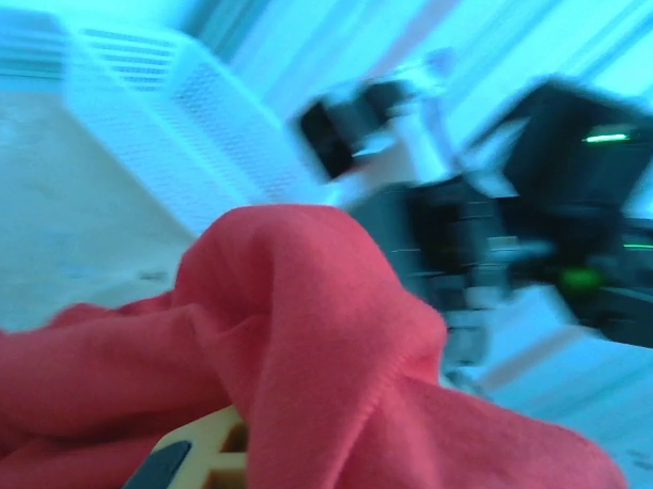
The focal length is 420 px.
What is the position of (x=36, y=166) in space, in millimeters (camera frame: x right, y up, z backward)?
(-290, 79, -407)

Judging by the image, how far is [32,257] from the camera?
1.127ft

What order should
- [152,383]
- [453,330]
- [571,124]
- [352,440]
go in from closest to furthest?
1. [352,440]
2. [152,383]
3. [453,330]
4. [571,124]

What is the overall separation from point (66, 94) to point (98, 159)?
0.288 ft

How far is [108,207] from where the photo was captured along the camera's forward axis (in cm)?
43.8

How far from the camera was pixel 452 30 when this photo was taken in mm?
615

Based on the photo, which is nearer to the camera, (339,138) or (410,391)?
(410,391)

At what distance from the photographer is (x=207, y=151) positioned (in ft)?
2.10

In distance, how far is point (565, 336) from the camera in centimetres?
69.6

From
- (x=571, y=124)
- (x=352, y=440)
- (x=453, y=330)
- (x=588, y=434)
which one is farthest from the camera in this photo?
(x=588, y=434)

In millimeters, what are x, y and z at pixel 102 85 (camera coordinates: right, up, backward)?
(-237, 167, -429)

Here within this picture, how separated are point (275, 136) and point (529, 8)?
0.41m

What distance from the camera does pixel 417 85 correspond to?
21.1 centimetres

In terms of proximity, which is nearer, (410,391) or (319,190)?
(410,391)

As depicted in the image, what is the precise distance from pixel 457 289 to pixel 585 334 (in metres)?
0.64

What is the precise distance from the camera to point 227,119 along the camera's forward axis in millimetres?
656

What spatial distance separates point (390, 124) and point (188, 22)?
67.8cm

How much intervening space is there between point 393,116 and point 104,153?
41.3 centimetres

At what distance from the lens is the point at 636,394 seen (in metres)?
0.69

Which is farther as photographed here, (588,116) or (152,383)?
(588,116)

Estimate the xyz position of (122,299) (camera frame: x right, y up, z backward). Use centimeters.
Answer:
(-18.7, -5.0, -37.7)

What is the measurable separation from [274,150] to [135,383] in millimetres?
577

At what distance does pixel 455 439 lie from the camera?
0.187 feet
